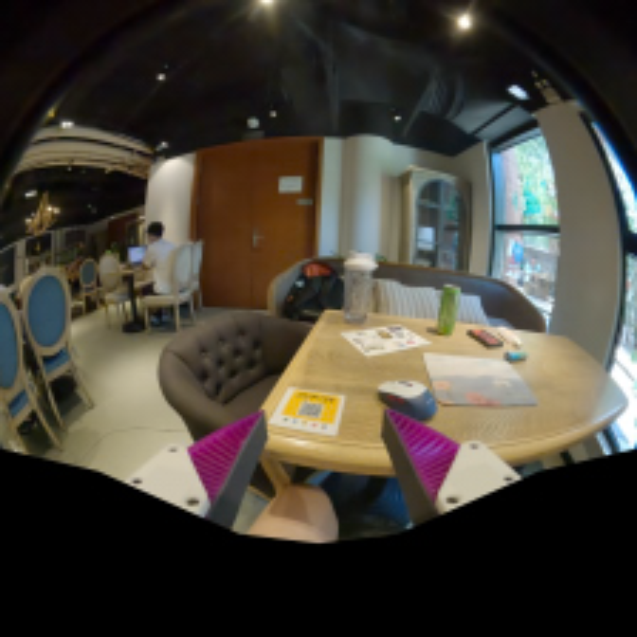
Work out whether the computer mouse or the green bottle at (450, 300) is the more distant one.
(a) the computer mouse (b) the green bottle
b
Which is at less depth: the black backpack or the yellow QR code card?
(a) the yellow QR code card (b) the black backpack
a
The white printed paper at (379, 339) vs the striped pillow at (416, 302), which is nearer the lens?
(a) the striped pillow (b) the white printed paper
b
